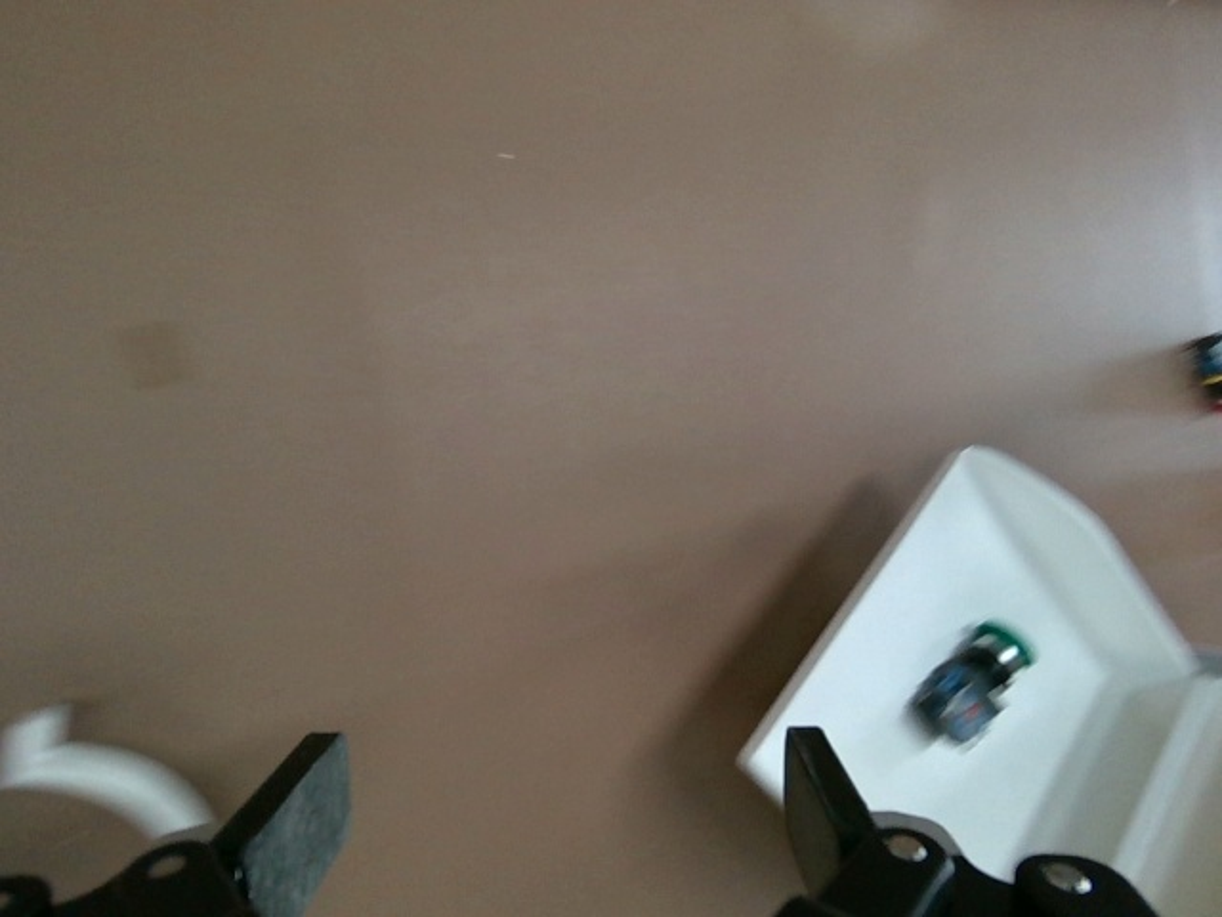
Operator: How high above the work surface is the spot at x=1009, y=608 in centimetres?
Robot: 4.0 centimetres
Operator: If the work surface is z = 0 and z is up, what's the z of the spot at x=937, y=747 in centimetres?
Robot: 3.6 centimetres
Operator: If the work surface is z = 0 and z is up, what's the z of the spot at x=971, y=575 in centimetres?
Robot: 3.8 centimetres
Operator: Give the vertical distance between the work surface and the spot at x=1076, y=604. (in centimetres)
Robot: 6.1 centimetres
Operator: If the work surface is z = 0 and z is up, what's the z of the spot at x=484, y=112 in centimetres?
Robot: 0.0 centimetres
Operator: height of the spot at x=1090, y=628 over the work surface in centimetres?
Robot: 6.1 centimetres
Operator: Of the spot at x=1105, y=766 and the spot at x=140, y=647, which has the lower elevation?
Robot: the spot at x=140, y=647
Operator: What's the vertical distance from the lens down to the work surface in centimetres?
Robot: 41.8 centimetres
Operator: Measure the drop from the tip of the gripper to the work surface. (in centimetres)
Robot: 26.5 centimetres
